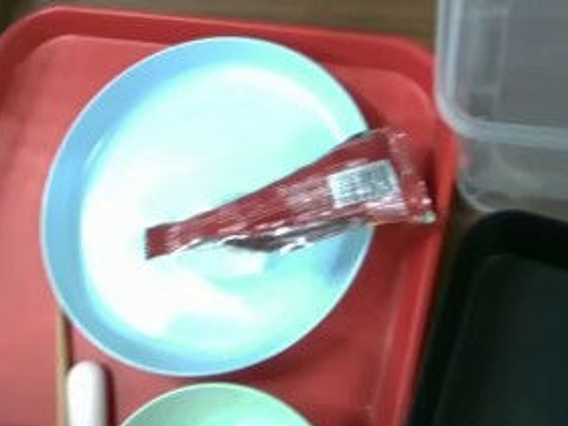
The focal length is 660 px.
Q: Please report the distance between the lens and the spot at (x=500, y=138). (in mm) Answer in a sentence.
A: From the viewpoint of this photo, the spot at (x=500, y=138) is 232 mm away.
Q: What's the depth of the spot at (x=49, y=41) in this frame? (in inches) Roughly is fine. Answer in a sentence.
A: Relative to the camera, the spot at (x=49, y=41) sits at a depth of 17 in.
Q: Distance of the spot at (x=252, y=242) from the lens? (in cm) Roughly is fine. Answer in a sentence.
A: Relative to the camera, the spot at (x=252, y=242) sits at a depth of 31 cm.
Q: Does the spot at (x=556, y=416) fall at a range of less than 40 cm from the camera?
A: Yep
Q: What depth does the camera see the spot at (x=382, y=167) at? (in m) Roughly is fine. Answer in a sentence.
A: The distance between the lens and the spot at (x=382, y=167) is 0.31 m.
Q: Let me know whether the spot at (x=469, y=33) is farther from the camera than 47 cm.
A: Nope
